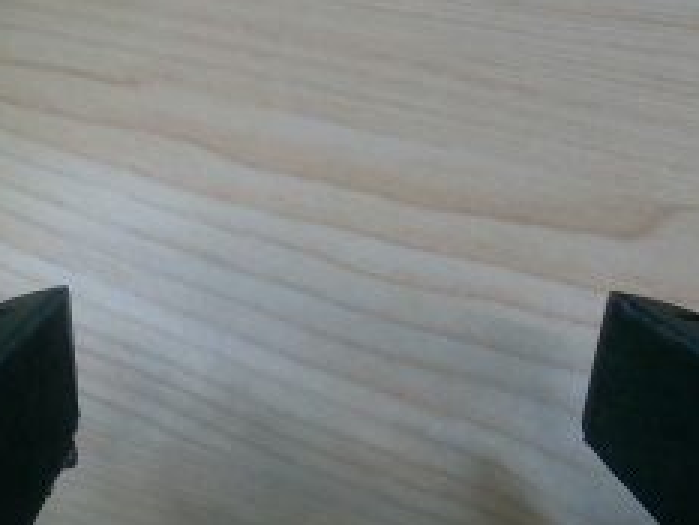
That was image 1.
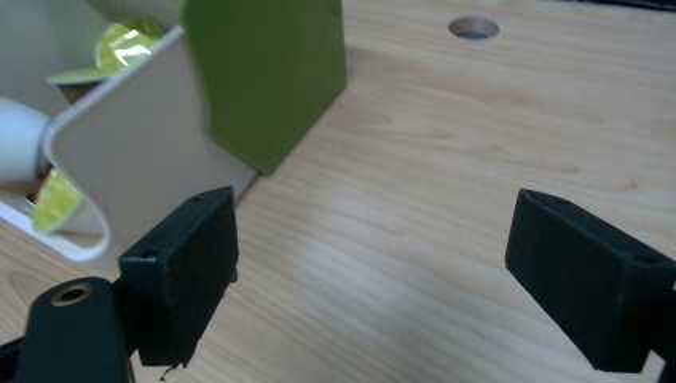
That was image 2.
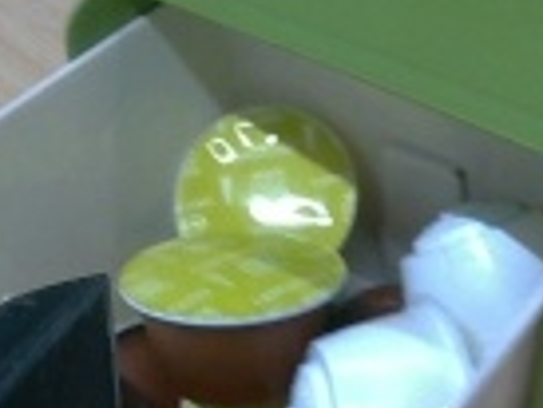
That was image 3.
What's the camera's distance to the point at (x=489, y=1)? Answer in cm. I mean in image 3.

20.0 centimeters

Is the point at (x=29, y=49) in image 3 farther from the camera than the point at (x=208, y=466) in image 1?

yes

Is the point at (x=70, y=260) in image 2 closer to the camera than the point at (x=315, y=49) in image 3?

no

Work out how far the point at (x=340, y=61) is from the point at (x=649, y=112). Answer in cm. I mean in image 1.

7.7 centimeters

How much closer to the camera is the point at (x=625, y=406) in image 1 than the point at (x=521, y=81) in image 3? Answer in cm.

8.3 centimeters

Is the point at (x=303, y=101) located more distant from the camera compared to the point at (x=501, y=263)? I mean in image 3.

yes

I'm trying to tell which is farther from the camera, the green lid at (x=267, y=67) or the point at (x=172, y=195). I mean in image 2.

the green lid at (x=267, y=67)

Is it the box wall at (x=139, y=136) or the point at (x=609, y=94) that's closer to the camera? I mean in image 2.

the box wall at (x=139, y=136)

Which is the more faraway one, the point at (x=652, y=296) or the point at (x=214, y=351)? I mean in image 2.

the point at (x=214, y=351)

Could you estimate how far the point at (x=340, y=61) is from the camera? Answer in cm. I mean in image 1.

17.8 centimeters

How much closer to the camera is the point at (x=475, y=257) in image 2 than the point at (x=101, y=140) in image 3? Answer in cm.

3.9 centimeters

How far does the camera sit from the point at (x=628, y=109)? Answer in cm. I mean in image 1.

17.0 centimeters

